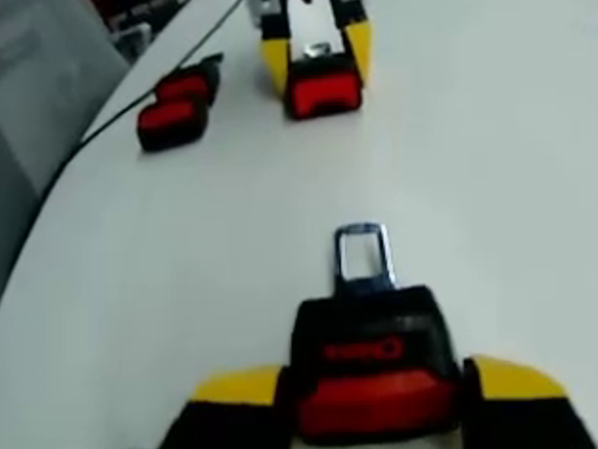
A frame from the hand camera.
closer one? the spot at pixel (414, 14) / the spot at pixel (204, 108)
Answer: The spot at pixel (204, 108)
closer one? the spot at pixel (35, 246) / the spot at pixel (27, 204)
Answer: The spot at pixel (35, 246)
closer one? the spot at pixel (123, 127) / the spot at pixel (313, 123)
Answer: The spot at pixel (313, 123)
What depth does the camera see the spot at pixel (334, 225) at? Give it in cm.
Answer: About 19.5 cm
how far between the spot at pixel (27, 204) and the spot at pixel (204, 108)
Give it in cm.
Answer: About 17.5 cm
